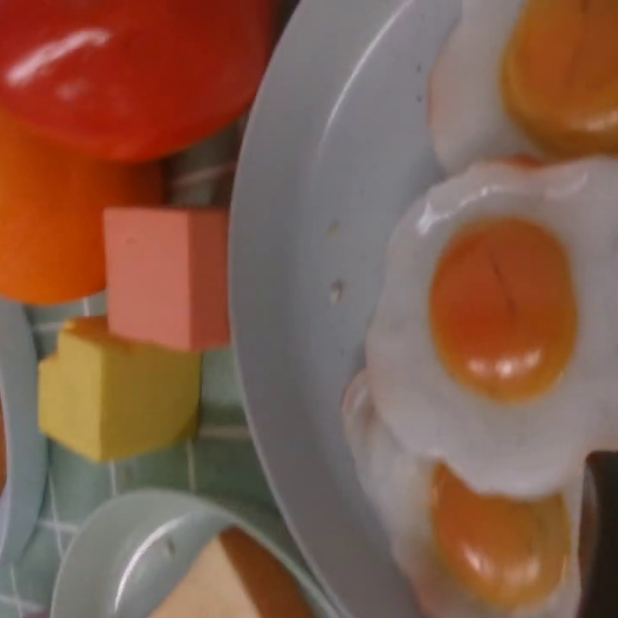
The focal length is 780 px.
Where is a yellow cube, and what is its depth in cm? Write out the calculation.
Pixel: (118, 383)
Opposite edges: (39, 366), (195, 426)
Apparent size = √((195 - 39)² + (426 - 366)²) = 167 px
Actual size ≈ 5.5 cm
Distance from the camera = focal length · actual size / apparent size = 780 · 5.5 / 167 = 25.7 cm
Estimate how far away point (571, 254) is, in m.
0.163
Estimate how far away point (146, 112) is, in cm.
19.4
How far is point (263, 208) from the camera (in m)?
0.224
